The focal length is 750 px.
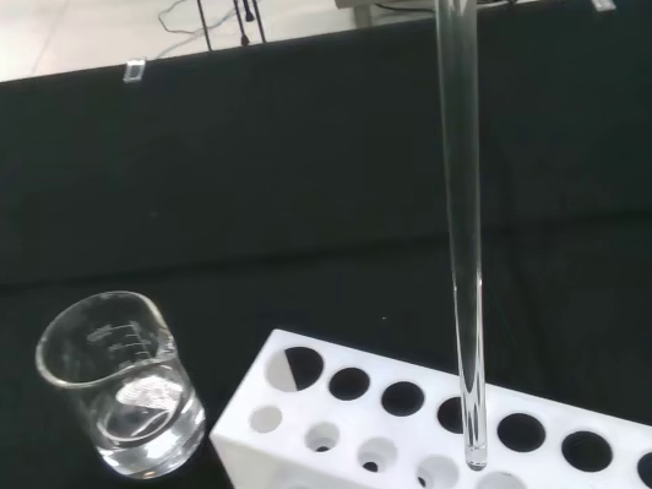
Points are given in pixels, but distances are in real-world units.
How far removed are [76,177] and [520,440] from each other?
1.650 feet

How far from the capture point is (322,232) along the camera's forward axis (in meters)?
0.595

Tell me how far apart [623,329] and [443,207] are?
173 mm

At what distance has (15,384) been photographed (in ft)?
1.734

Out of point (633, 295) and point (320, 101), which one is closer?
point (633, 295)

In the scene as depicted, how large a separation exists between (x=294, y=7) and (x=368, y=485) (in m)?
2.326

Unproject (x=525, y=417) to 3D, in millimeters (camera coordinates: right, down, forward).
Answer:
(95, 83, 358)

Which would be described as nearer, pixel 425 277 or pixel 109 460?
pixel 109 460

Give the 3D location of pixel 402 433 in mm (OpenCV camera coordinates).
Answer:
(36, 89, 352)

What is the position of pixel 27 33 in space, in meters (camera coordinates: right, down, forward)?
(-1.017, -0.721, 2.605)

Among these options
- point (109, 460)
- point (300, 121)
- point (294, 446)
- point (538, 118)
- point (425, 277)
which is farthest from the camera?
point (300, 121)

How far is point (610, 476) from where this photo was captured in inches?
12.14

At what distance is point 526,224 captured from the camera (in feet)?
1.857

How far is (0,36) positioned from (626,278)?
259.6 centimetres

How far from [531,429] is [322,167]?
36.0 cm

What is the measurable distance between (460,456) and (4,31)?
272.6cm

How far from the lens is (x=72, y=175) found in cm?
70.5

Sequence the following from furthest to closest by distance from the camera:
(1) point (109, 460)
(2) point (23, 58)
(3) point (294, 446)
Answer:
1. (2) point (23, 58)
2. (1) point (109, 460)
3. (3) point (294, 446)

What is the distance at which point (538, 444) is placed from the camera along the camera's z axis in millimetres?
342

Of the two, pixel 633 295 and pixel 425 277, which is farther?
pixel 425 277

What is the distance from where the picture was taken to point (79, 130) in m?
0.761

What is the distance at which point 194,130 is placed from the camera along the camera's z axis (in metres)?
0.731

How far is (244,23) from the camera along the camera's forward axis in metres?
2.420
